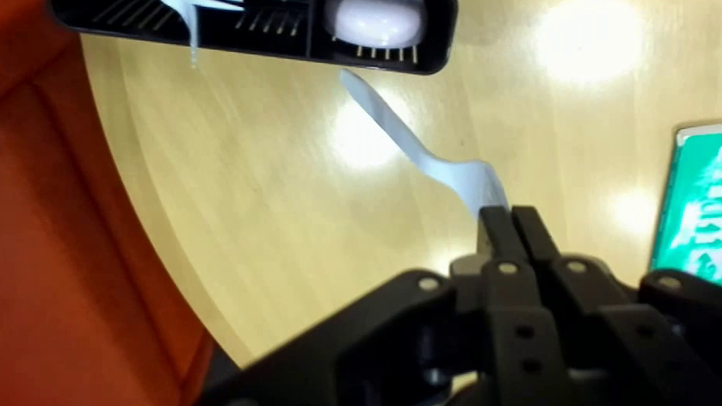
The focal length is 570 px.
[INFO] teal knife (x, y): no teal knife in view
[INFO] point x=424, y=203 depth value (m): 0.606
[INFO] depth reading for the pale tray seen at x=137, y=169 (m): not visible
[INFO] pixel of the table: x=253, y=158
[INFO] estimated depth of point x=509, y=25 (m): 0.477
